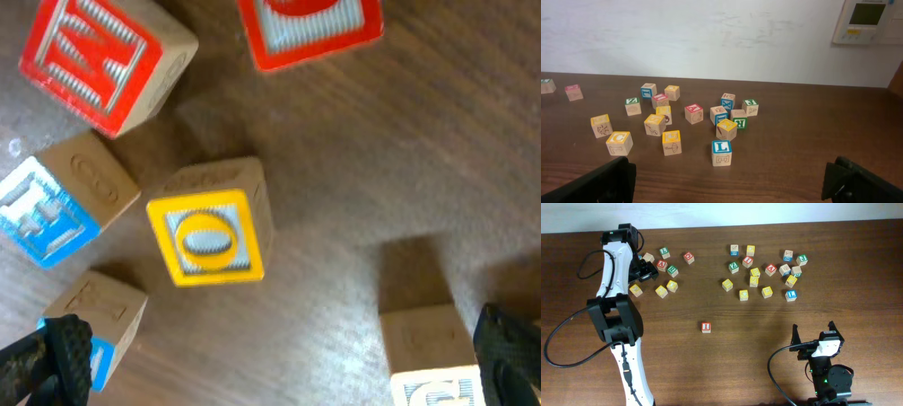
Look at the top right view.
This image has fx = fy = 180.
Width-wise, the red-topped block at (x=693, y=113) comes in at 41 mm.
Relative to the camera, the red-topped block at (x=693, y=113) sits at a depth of 400 mm.
